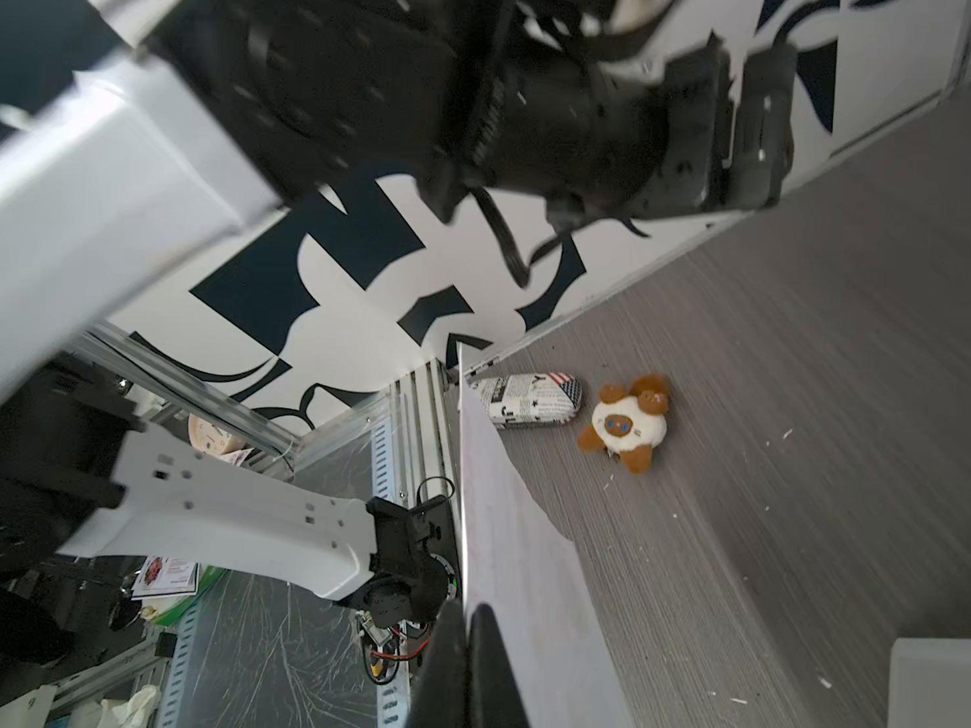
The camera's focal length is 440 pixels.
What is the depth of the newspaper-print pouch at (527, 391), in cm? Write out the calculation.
Physical span ≈ 6.0 cm
Edges: (526, 373), (530, 424)
Apparent span = √((530 - 526)² + (424 - 373)²) = 51 px
Depth = focal length × physical span / apparent span = 440 × 6.0 / 51 = 51.8 cm
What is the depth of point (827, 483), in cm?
36.5
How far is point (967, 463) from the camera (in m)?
0.328
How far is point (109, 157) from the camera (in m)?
0.146
